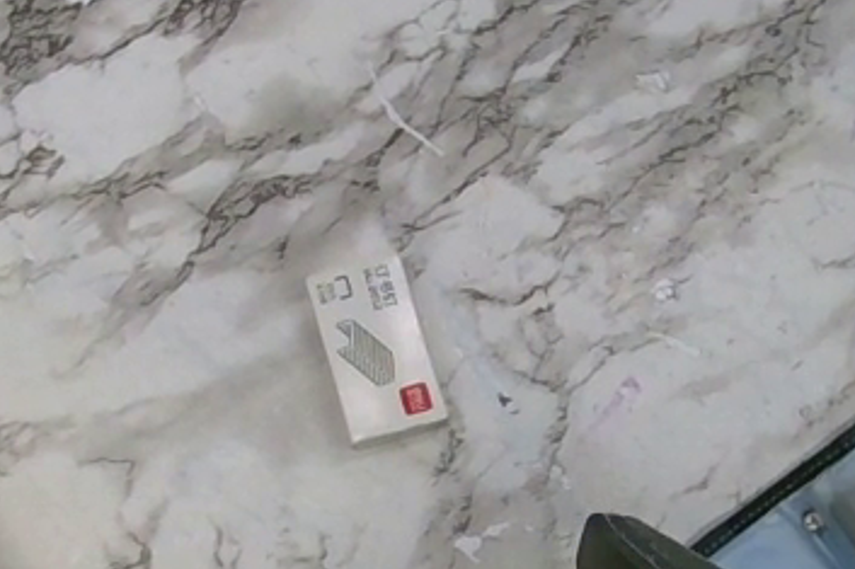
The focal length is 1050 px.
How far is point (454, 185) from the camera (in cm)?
33.6
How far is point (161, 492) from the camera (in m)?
0.329
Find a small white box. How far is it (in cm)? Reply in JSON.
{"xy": [366, 315], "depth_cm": 31.6}
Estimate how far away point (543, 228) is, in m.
0.332
